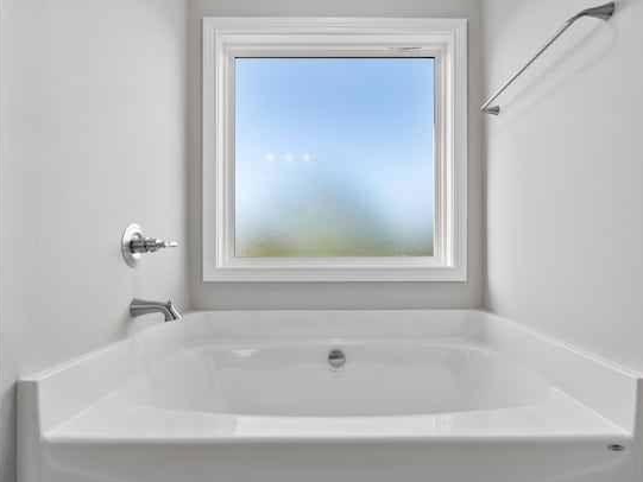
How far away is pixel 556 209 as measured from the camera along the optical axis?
1.23 metres

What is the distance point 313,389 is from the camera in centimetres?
167

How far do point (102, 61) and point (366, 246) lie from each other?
4.00 ft

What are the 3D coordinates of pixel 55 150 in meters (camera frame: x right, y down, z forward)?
(-0.58, -0.20, 1.04)

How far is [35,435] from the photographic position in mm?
880

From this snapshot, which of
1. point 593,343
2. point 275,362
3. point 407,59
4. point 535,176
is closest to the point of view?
point 593,343

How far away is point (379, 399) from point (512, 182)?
0.88 m

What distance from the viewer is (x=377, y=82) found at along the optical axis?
2058 millimetres

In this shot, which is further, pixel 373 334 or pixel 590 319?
pixel 373 334

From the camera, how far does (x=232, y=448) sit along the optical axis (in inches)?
32.7

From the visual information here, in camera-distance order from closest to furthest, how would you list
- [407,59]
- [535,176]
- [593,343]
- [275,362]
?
[593,343] → [535,176] → [275,362] → [407,59]

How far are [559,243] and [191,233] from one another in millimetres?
1341

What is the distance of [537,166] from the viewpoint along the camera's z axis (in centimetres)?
135

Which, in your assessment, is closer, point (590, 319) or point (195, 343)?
point (590, 319)

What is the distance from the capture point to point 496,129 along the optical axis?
171cm

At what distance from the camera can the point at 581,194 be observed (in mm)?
1099

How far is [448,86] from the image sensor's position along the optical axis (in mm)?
1933

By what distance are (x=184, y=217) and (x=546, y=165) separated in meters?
1.31

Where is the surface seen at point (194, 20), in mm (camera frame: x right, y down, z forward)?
(-511, -888, 1910)

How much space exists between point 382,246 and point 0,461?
1.50 m

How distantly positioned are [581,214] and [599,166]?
0.13 m

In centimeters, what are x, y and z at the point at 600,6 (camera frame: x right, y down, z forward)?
(60, -51, 100)
